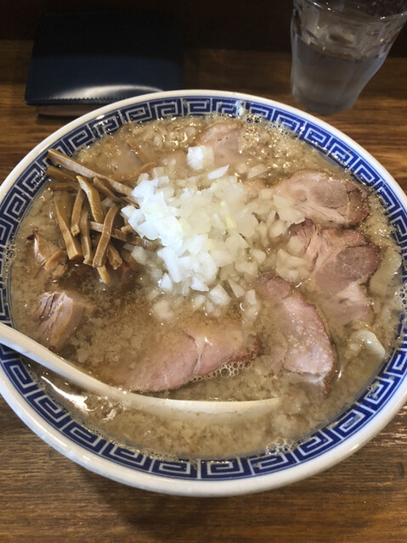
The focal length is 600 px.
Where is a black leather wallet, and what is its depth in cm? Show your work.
Location: (103, 58)
Edge pixels: (28, 74), (183, 45)
Size in the image = √((183 - 28)² + (74 - 45)²) = 158 px
Real size ≈ 10.2 cm
Depth = focal length × real size / size in the image = 600 × 10.2 / 158 = 38.7 cm
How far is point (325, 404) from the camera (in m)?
0.281
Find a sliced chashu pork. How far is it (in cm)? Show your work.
Location: (185, 356)
Edge pixels: (105, 378), (253, 336)
Size in the image = √((253 - 105)² + (378 - 336)²) = 154 px
Real size ≈ 7.4 cm
Depth = focal length × real size / size in the image = 600 × 7.4 / 154 = 28.8 cm
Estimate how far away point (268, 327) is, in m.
0.302
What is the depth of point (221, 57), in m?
0.426
